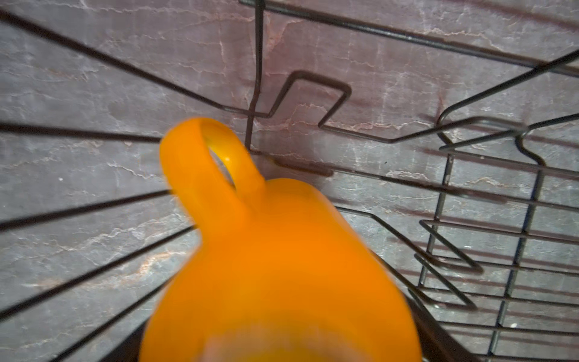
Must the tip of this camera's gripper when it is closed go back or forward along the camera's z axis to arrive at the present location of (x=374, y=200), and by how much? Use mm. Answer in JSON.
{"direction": "forward", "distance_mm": 78}

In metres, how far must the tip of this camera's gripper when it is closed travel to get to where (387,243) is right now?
0.122

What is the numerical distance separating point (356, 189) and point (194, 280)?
0.462 feet

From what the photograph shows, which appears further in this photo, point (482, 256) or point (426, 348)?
point (482, 256)

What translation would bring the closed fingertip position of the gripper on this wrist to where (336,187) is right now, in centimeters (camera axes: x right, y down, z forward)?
(4.1, -4.4, 7.5)

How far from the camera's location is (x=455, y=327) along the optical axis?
0.197m

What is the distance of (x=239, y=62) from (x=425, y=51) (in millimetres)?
146

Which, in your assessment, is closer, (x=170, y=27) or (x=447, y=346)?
(x=447, y=346)

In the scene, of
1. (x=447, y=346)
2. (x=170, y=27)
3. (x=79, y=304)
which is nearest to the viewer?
(x=447, y=346)

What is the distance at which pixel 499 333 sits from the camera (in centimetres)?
20.1

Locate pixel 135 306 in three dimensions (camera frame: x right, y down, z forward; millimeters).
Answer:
(-132, 103, 176)

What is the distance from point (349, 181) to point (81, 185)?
0.214m

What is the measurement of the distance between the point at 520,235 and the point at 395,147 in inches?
5.68

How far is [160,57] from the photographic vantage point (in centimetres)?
15.1

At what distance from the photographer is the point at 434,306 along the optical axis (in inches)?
7.54

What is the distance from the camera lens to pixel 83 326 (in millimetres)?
175

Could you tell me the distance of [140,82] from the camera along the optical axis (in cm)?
15.2

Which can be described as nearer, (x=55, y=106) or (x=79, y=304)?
(x=55, y=106)

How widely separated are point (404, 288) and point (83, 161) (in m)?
0.288

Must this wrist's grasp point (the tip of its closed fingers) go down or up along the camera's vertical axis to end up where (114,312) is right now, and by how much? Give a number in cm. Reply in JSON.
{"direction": "down", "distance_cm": 5.8}

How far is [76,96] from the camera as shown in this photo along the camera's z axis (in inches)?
5.95

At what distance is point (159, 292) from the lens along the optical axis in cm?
17.5

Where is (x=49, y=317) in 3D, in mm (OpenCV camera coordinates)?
(-203, 110, 173)

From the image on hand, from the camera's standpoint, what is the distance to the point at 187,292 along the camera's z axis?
2.38 inches

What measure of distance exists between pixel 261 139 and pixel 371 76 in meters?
0.099

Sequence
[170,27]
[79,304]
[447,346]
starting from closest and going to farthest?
1. [447,346]
2. [170,27]
3. [79,304]

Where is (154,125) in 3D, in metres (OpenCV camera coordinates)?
(-0.103, -0.039, 0.157)
